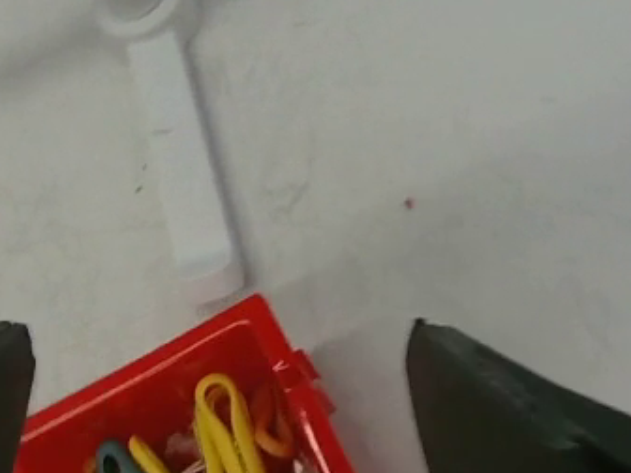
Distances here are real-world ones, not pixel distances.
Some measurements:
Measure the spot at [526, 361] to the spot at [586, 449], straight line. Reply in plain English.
25.8 cm or so.
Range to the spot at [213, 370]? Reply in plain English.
It's 28.4 cm away.
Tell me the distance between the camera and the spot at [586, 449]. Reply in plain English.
Looks like 8.4 cm.
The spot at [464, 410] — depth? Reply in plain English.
Around 11.6 cm.
